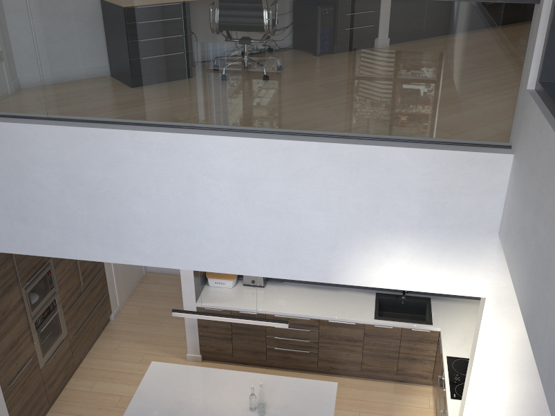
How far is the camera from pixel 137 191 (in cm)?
425

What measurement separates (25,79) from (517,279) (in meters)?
3.33

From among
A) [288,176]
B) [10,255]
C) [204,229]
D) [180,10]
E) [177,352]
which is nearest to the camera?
[180,10]

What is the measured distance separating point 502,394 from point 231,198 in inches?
97.8

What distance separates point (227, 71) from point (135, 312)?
510 cm

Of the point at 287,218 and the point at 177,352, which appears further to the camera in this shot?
the point at 177,352

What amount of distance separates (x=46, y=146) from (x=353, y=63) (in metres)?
2.14

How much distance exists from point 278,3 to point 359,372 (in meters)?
4.66

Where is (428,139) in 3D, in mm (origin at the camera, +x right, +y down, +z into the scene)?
(947, -425, 3831)

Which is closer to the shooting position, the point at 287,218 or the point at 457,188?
the point at 457,188

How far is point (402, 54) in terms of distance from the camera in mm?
3629

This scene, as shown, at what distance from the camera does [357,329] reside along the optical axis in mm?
6667

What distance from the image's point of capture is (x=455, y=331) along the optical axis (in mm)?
6427

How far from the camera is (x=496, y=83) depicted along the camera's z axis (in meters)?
3.61

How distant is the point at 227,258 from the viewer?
4372mm

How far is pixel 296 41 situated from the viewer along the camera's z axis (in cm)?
370

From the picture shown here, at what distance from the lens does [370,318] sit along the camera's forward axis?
21.7ft

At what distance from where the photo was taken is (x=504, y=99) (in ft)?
11.9

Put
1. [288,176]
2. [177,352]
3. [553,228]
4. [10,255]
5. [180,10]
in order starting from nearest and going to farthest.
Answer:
[553,228] → [180,10] → [288,176] → [10,255] → [177,352]

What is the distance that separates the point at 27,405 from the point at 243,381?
2209mm

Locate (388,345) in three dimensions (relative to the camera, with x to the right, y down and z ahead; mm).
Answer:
(1228, 1521, 6693)

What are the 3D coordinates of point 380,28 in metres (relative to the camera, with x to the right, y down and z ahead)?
(0.60, -1.04, 3.59)

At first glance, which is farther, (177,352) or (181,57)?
(177,352)
